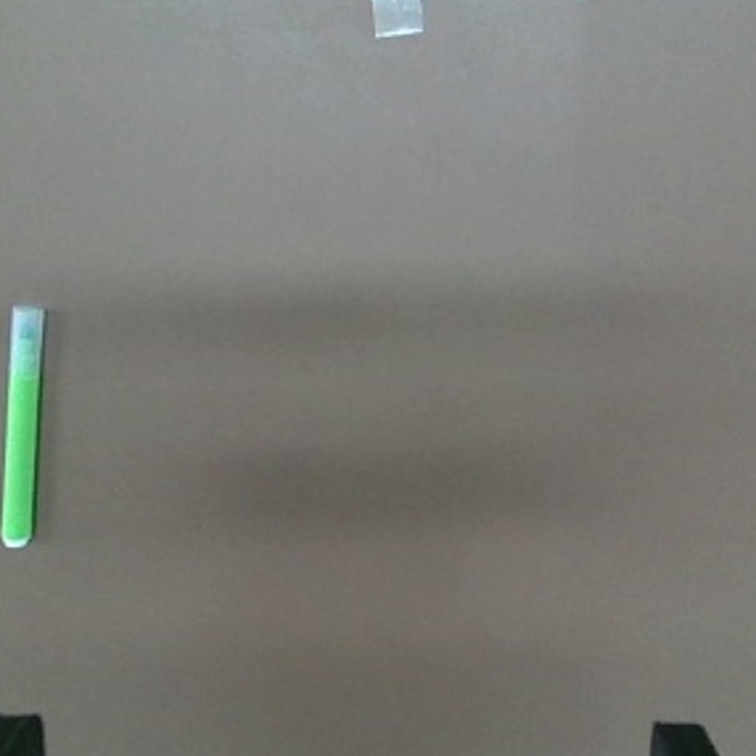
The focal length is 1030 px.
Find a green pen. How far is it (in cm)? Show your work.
Pixel: (22, 429)
Edge pixels: (16, 548), (30, 308)
Span in the image = sqrt((30 - 16)**2 + (548 - 308)**2) = 240 px
True span ~ 13.2 cm
Depth = focal length * true span / span in the image = 1030 * 13.2 / 240 = 56.6 cm
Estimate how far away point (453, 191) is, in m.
0.522
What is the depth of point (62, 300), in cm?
53.1
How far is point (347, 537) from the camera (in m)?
0.564
